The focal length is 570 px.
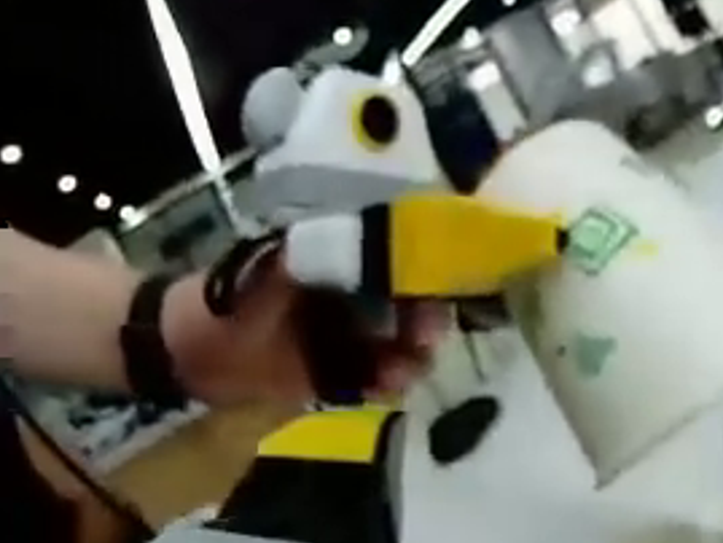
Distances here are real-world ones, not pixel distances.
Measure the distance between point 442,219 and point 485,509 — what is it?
377mm

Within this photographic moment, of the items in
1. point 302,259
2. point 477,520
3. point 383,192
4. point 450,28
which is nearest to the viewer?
point 302,259

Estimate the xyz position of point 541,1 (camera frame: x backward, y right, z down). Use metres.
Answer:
(-5.049, 1.711, -2.709)

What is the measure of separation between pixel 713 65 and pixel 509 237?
566.1cm

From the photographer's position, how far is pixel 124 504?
1796 millimetres

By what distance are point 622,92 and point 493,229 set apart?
5.650m

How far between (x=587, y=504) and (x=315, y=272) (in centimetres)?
29.9

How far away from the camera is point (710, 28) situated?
388.1 cm

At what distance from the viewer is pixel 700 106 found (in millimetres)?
4558

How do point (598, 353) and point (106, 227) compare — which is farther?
point (106, 227)

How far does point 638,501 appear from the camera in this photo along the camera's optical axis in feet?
1.090

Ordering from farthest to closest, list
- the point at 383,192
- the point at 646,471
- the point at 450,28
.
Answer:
the point at 450,28 > the point at 646,471 > the point at 383,192

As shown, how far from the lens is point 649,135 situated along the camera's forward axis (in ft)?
16.022

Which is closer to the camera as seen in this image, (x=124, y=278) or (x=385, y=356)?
(x=385, y=356)

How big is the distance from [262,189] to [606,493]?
1.007 feet

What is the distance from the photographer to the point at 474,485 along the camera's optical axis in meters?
0.486

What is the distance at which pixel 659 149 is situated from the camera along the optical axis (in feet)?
15.328

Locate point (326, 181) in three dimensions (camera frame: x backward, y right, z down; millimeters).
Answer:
(-236, -15, -36)

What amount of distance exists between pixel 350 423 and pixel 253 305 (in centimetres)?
15.9

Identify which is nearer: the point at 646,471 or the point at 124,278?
the point at 124,278

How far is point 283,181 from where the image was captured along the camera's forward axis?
0.797ft

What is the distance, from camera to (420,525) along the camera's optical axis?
0.478m

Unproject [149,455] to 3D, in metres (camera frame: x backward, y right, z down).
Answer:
(-1.826, -0.774, 0.644)
